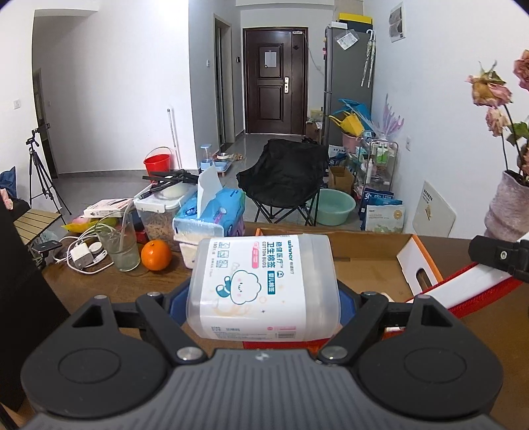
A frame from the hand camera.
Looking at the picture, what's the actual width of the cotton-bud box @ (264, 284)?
roughly 7.6 centimeters

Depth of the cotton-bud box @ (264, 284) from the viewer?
roughly 12.0 centimeters

